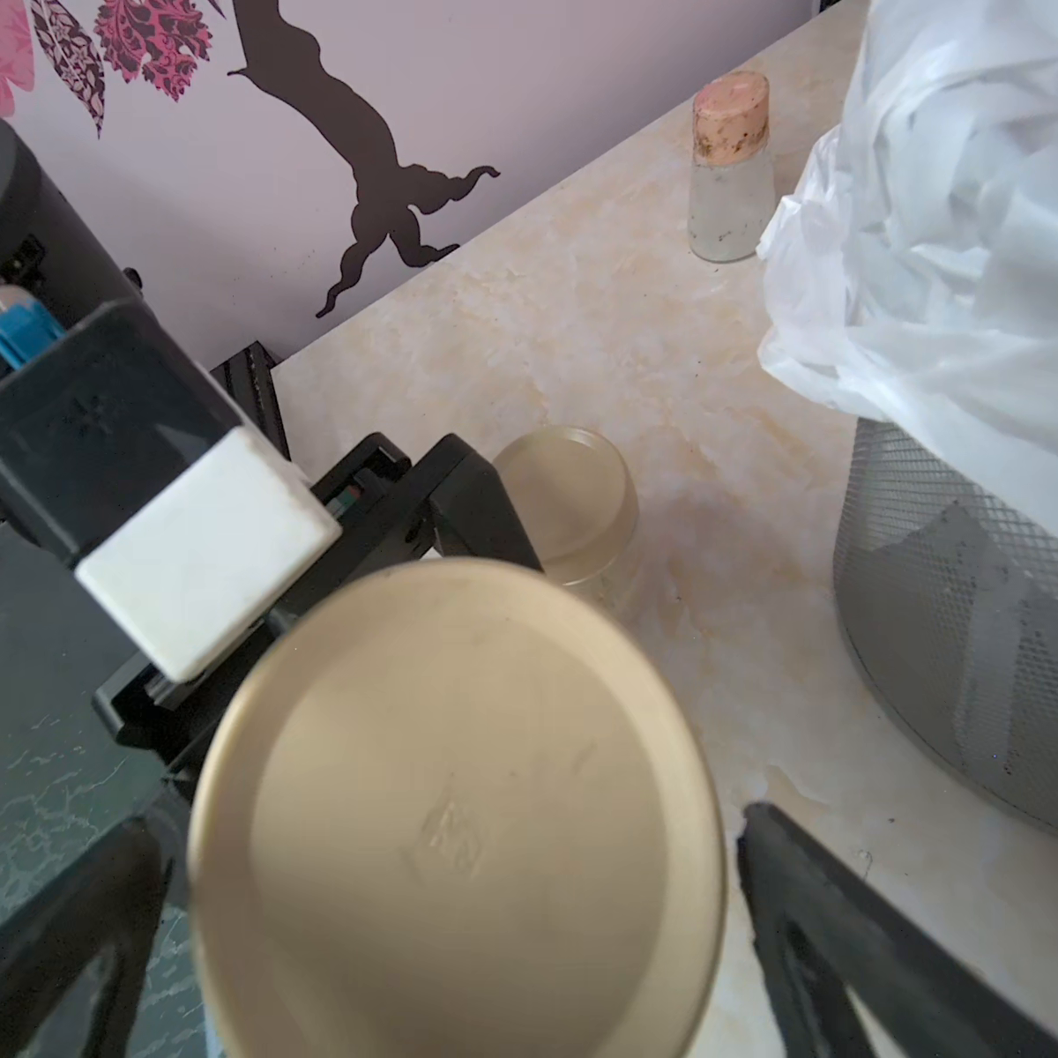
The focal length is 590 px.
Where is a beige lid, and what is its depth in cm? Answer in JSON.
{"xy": [456, 846], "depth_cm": 9.0}
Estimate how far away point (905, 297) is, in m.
0.14
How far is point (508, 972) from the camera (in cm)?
8.4
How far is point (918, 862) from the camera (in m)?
0.28
